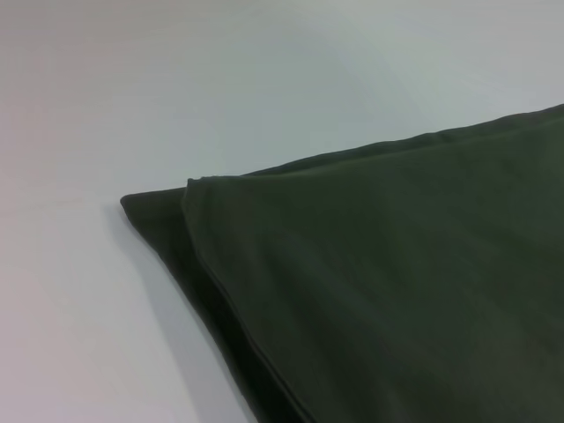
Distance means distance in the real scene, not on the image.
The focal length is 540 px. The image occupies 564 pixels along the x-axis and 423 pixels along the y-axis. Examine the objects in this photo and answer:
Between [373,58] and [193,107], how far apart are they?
0.203 m

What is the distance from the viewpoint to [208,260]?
26.7cm

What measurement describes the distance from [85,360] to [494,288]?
205mm

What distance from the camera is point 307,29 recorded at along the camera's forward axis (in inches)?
21.35

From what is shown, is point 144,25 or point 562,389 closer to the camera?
point 562,389

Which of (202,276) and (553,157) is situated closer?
(202,276)

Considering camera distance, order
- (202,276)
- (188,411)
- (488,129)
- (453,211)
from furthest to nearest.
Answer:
(488,129)
(453,211)
(202,276)
(188,411)

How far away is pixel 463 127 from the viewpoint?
16.72 inches

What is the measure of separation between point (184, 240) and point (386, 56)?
1.064ft

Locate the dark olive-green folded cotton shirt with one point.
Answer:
(396, 291)

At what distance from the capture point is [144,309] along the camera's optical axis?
0.247 metres

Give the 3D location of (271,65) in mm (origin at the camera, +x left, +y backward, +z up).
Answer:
(4, -465, 128)

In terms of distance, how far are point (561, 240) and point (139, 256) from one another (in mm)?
247

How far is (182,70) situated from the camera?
43.3cm

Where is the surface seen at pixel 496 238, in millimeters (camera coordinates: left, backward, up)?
(-130, -319, -14)

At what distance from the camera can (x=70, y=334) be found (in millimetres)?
231

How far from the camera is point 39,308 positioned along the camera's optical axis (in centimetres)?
23.9

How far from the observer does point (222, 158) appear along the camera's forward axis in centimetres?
34.6
